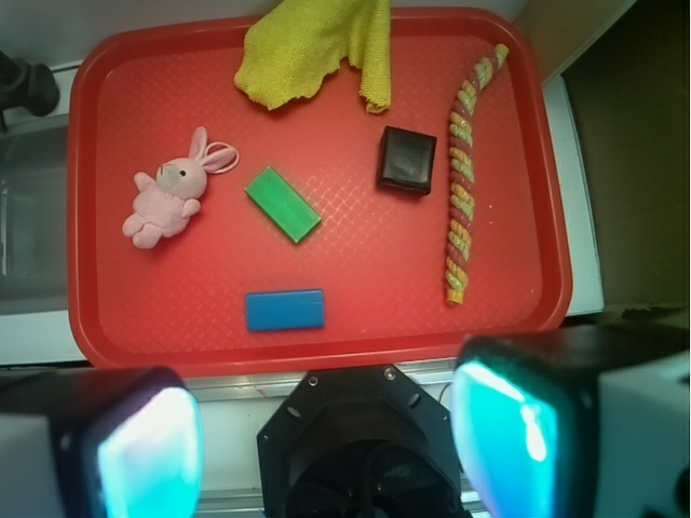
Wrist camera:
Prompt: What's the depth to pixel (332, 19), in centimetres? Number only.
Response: 27.8

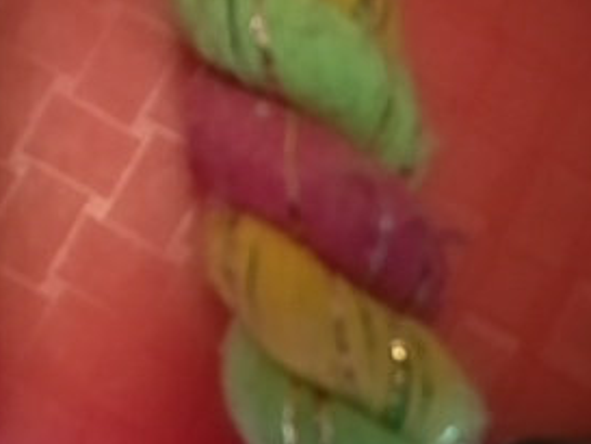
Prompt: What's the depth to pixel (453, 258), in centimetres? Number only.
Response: 6.7

